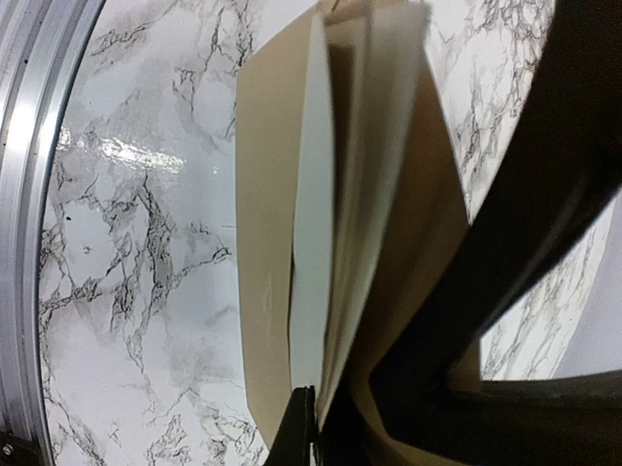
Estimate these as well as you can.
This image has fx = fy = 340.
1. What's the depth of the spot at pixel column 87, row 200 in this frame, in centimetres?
Depth: 18.7 cm.
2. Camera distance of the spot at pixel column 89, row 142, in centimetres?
I'd say 18.0 cm.
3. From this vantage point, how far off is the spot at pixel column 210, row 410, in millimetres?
Somewhere near 246 mm.
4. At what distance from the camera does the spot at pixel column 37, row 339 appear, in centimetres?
Around 19.2 cm.
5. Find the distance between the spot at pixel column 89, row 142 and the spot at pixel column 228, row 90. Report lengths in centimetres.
That's roughly 9.7 cm.
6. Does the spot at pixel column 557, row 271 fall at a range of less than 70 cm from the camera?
yes
